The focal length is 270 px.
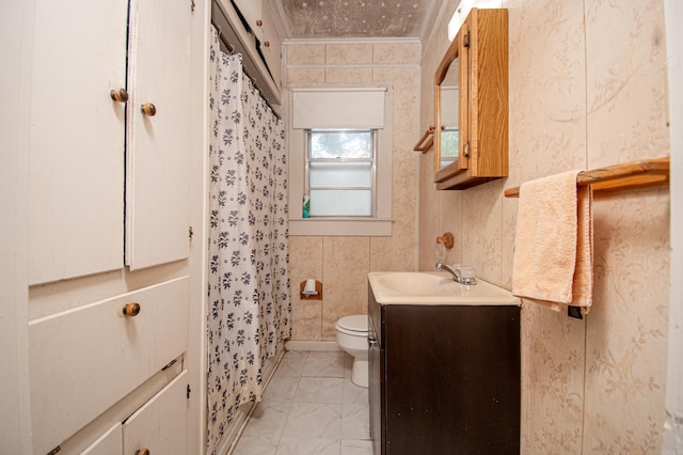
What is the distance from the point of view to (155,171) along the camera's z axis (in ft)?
2.38

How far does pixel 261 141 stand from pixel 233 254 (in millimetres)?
826

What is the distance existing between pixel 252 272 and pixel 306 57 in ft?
6.42

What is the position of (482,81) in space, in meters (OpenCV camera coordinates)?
(0.51, -0.52, 0.95)

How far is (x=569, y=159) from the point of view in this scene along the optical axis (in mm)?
687

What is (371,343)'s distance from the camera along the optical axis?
119 cm

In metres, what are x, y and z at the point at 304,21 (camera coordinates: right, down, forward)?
(-0.29, -1.60, 2.07)

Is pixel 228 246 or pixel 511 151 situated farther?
pixel 228 246

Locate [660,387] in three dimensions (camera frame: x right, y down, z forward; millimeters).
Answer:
(567, 284, 472)

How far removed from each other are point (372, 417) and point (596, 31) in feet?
4.86

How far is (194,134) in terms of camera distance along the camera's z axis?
936mm

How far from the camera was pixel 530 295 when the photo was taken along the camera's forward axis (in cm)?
63

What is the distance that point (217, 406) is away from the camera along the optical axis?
1.16m

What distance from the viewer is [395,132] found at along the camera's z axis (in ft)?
7.61

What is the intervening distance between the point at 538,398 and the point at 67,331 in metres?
1.16

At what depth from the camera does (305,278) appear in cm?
234

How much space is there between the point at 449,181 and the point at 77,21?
4.07 ft

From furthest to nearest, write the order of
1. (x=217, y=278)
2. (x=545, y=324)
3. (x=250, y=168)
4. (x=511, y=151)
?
(x=250, y=168)
(x=217, y=278)
(x=511, y=151)
(x=545, y=324)

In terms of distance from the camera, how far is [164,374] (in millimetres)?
798

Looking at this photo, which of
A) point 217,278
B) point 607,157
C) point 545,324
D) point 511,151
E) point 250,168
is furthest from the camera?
point 250,168

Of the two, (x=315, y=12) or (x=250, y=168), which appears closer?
(x=250, y=168)

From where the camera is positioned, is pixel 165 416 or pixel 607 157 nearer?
pixel 607 157

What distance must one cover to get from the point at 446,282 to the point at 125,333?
116cm
